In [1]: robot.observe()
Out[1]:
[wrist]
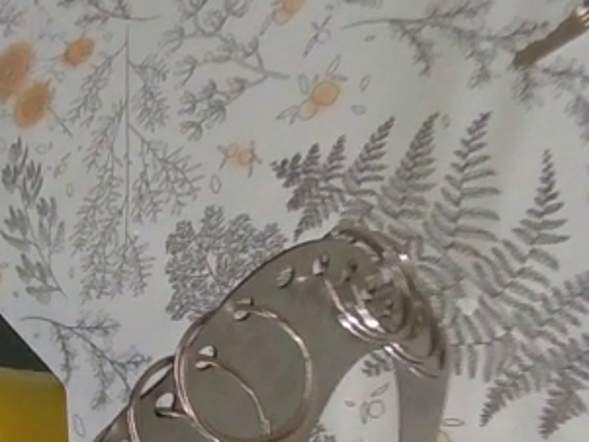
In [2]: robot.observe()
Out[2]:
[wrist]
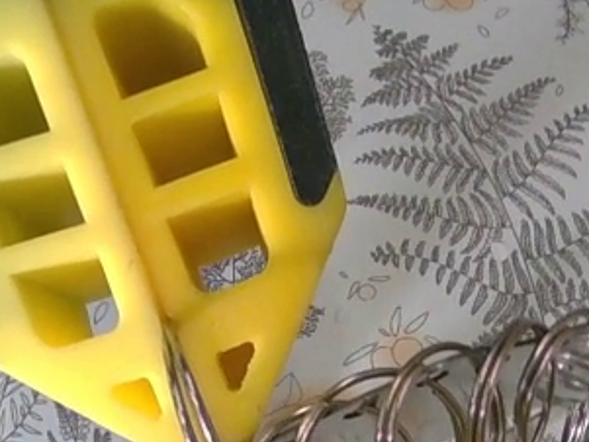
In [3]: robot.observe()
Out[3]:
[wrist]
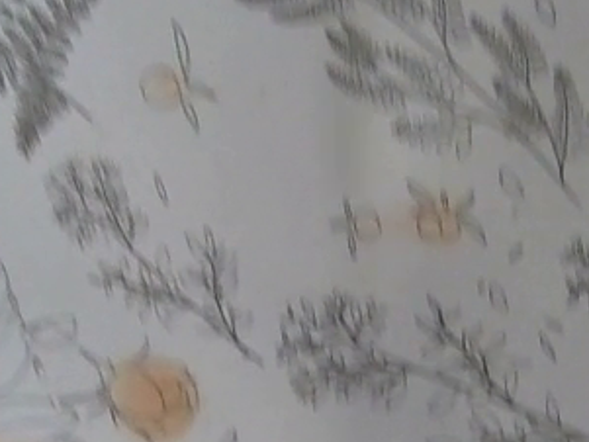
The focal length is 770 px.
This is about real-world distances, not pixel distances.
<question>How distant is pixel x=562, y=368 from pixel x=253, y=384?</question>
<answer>6.4 centimeters</answer>
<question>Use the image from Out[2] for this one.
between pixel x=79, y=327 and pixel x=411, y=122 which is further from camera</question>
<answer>pixel x=411, y=122</answer>
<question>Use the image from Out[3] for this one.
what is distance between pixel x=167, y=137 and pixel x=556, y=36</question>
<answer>8.3 centimeters</answer>
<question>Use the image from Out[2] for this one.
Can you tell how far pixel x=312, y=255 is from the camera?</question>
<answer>9.2 centimeters</answer>
